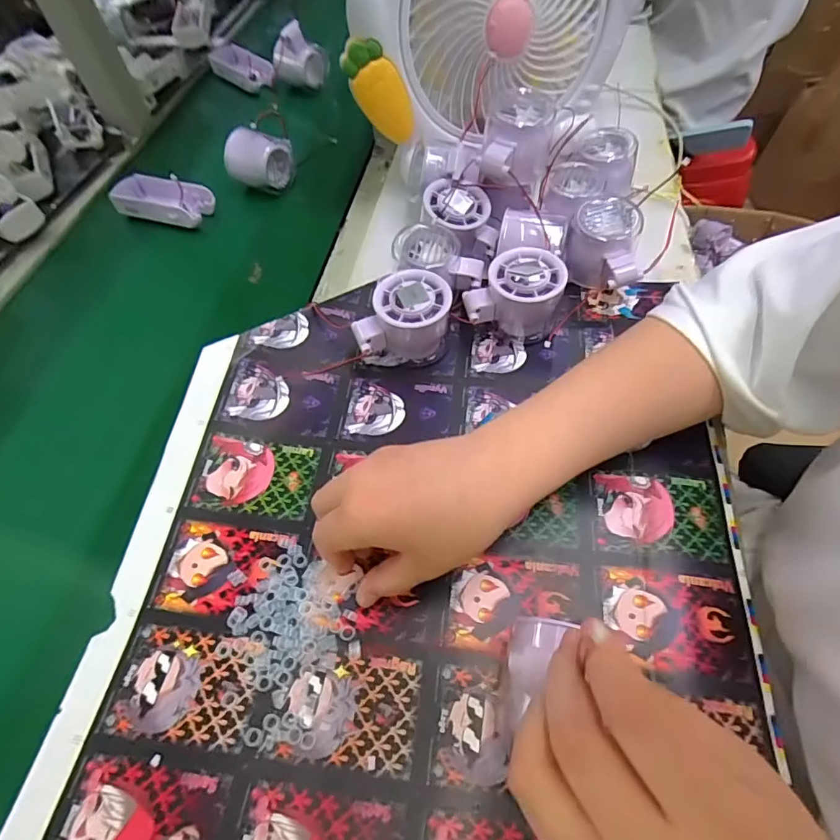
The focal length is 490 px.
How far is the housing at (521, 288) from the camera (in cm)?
40.3
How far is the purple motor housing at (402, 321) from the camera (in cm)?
39.4
